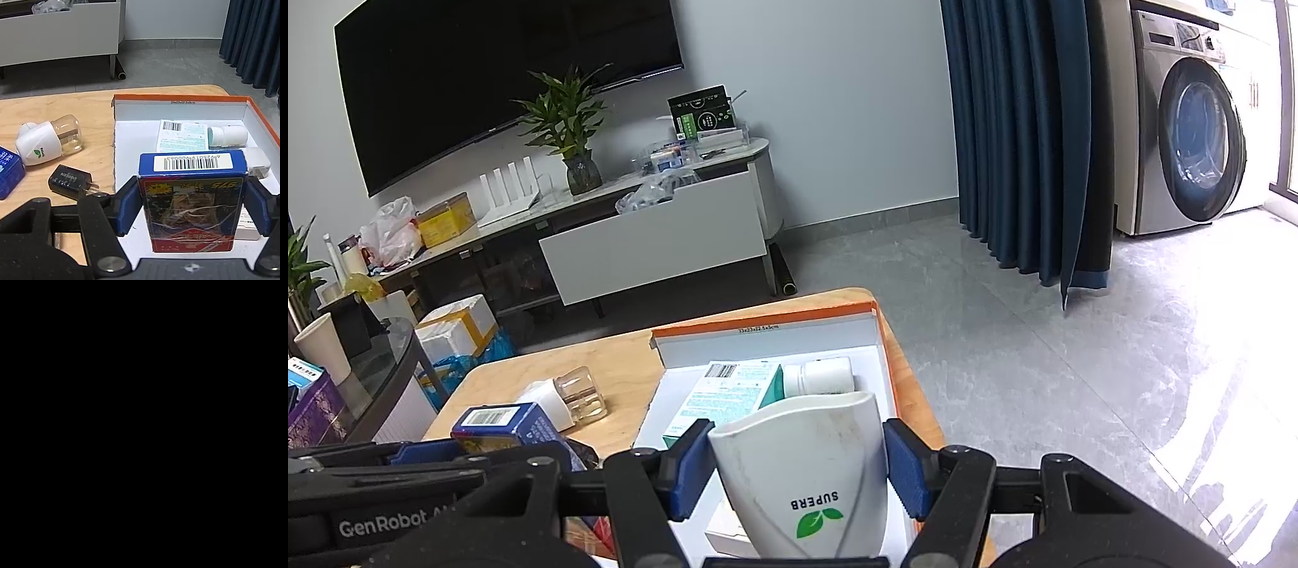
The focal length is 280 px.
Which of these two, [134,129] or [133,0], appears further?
[133,0]

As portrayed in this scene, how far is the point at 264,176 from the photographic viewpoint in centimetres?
34.1

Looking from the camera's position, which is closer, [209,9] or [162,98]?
[162,98]

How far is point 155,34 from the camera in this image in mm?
1651

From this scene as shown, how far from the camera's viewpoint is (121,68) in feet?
4.617

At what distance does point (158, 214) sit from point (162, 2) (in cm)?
161.1

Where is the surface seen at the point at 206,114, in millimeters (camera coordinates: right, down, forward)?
(109, -42, 443)

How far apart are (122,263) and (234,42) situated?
5.412 feet

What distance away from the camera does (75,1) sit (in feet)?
3.398

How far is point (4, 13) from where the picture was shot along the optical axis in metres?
1.019

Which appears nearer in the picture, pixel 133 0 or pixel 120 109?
pixel 120 109

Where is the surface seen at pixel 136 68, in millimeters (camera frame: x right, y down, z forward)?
(-26, -394, 1489)

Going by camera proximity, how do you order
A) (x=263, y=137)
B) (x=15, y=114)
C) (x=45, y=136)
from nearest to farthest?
(x=45, y=136)
(x=263, y=137)
(x=15, y=114)

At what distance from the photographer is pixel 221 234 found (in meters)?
0.163

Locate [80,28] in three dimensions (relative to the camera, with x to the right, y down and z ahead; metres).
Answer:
(-0.264, -0.454, 1.057)

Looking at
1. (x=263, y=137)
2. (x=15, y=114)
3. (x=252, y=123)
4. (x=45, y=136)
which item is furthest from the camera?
(x=15, y=114)

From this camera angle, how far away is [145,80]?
1.376 meters

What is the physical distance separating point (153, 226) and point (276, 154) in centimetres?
26.7

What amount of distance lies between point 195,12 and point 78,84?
0.875m

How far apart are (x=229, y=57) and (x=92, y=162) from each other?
4.738 ft

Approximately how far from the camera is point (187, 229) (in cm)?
16.2

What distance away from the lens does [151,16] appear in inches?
61.43

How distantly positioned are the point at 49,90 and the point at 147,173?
4.094ft
